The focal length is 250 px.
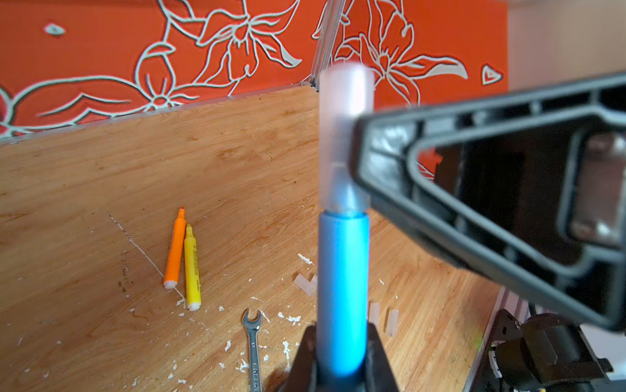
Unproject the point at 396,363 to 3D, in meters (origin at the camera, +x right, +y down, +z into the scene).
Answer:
(0.123, 0.228, 0.352)

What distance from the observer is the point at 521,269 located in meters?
0.06

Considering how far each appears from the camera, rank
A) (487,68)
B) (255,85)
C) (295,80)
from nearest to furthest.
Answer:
(487,68) → (255,85) → (295,80)

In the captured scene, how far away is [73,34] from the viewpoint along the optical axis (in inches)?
16.49

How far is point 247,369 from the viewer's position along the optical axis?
0.31m

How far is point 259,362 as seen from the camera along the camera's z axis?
319 millimetres

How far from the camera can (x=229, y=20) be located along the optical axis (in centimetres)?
54.8

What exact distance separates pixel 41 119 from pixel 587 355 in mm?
851

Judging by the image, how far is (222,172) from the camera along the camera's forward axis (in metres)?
0.49

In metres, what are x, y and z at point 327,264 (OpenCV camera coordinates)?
(0.004, 0.017, 0.067)

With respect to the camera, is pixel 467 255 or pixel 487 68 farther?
pixel 487 68

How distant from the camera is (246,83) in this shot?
67.6 centimetres

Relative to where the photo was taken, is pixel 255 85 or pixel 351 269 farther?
pixel 255 85

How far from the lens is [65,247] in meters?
0.35

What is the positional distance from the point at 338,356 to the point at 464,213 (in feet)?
0.16

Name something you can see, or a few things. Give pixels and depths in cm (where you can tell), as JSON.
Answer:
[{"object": "blue pen", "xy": [343, 275], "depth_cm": 6.6}, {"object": "grey wrench", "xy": [254, 359], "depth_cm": 31.8}, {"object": "yellow pen", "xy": [192, 267], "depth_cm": 35.9}, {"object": "orange pen", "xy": [174, 252], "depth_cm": 36.7}, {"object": "clear pen cap", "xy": [345, 129]}]

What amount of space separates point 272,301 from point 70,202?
318 millimetres

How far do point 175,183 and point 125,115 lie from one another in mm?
211
